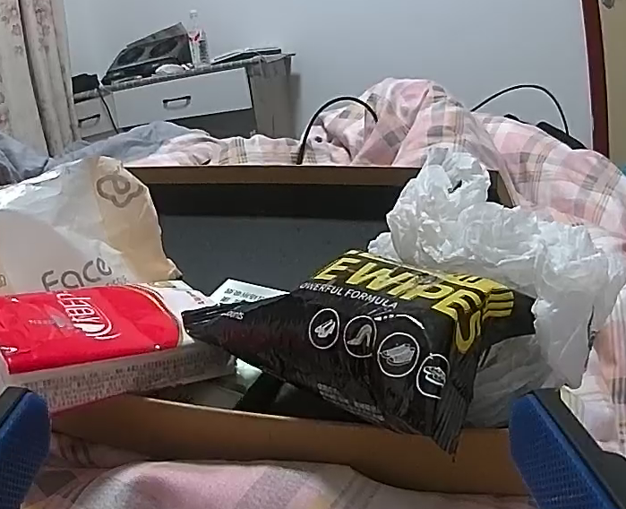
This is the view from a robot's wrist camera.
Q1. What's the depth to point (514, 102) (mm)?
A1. Maybe 2025 millimeters.

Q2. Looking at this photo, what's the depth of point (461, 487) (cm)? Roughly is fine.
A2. Estimated at 17 centimeters.

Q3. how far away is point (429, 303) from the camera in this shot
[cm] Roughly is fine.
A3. Around 14 centimeters.

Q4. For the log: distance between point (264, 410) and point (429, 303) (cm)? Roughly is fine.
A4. Looks like 8 centimeters.

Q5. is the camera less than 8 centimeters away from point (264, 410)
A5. nope

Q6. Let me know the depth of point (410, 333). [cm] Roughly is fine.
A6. Approximately 13 centimeters.

